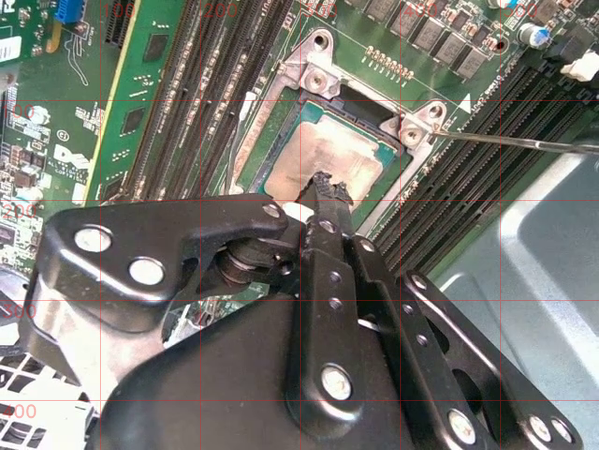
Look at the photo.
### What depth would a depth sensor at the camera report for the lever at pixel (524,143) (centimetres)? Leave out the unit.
11.4

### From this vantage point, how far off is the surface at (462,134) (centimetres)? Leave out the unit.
14.0

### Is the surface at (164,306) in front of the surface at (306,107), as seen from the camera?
Yes.

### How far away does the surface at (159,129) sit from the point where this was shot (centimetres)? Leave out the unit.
15.9

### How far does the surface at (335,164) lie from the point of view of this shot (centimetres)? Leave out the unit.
16.2

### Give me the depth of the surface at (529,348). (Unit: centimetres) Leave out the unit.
14.5

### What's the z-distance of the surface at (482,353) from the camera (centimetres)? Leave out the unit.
9.9

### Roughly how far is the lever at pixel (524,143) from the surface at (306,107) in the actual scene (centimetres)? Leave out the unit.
8.0

